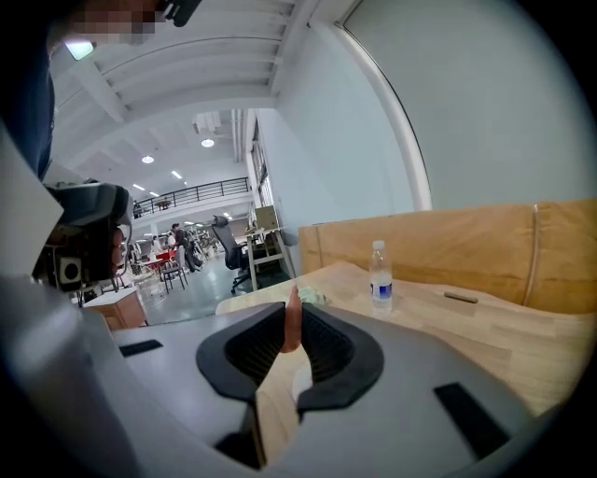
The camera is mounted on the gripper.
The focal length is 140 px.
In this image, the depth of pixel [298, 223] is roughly 178.6 cm.
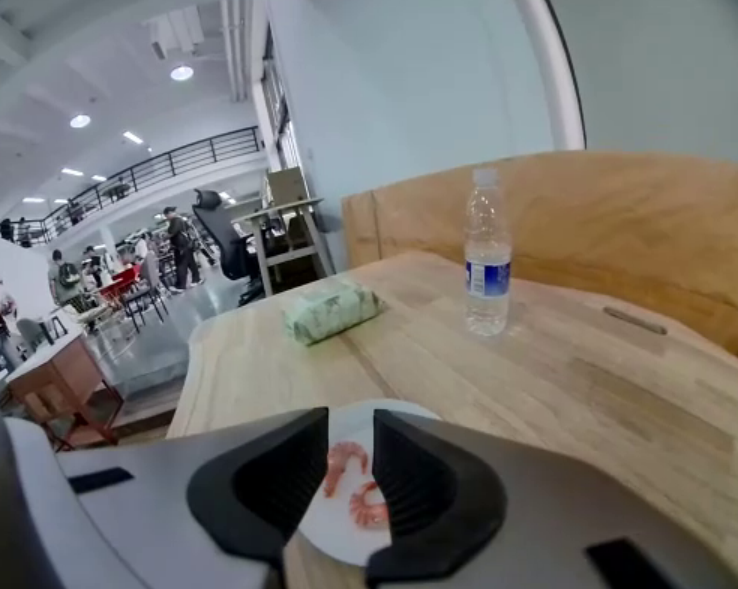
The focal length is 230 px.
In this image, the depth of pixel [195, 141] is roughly 408.0 cm.
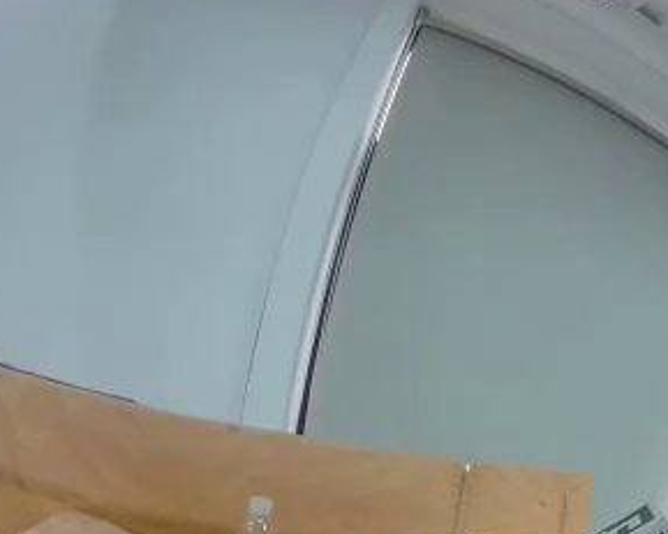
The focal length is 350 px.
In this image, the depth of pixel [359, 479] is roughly 69.5 cm.
